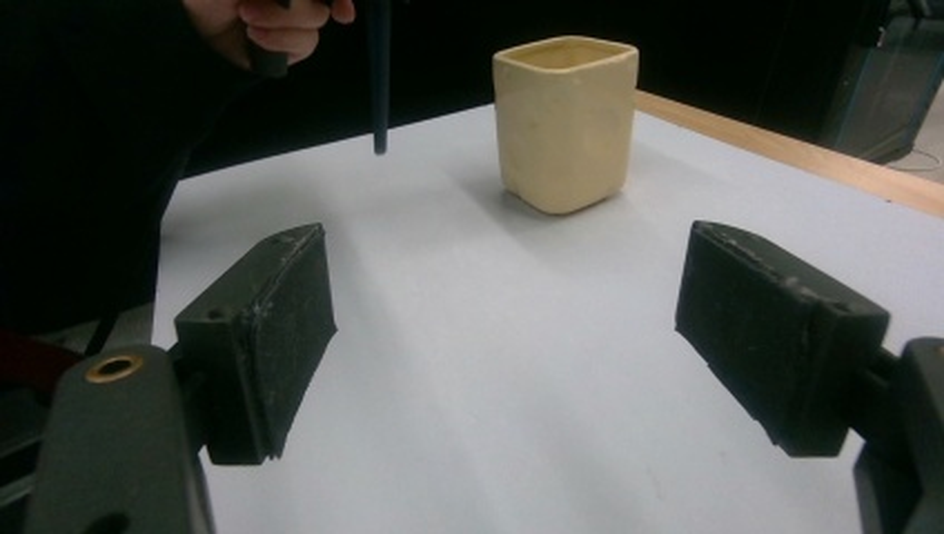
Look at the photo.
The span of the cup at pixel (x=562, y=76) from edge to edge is 0.098 metres.
